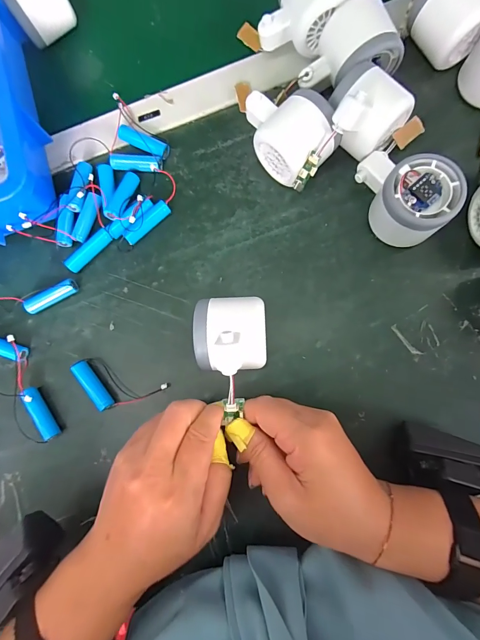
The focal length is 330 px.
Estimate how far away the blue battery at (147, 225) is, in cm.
31.3
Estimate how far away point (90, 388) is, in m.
0.289
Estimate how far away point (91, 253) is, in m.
0.305
